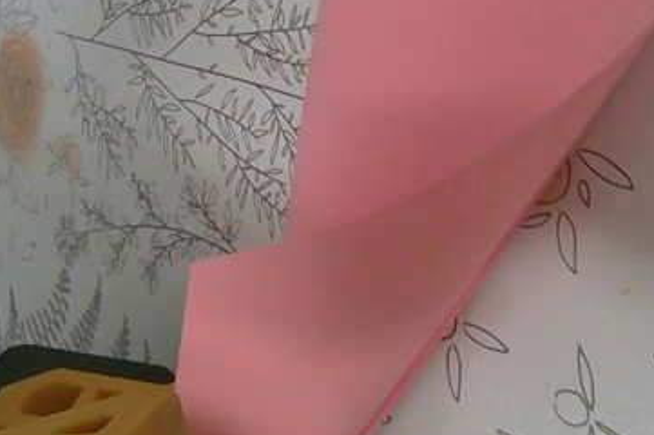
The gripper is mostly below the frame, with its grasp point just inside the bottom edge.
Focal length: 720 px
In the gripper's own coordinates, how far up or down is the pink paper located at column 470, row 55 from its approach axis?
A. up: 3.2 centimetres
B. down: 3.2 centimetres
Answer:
A
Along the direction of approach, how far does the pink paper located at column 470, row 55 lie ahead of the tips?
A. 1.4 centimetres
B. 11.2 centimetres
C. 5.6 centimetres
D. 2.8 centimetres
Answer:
C
